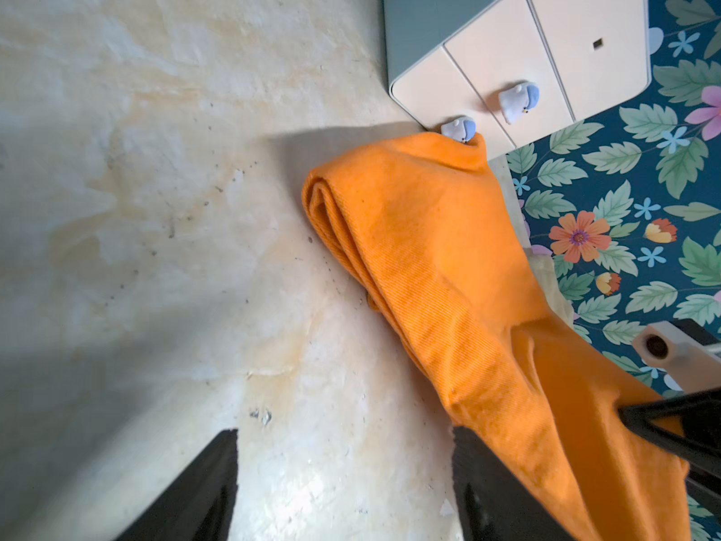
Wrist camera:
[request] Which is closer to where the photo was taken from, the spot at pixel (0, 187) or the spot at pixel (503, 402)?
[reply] spot at pixel (0, 187)
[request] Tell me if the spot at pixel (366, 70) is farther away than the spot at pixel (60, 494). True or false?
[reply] true
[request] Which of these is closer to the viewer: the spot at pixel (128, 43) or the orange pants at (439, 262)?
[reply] spot at pixel (128, 43)
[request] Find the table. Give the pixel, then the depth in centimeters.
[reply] (120, 187), 11 centimeters
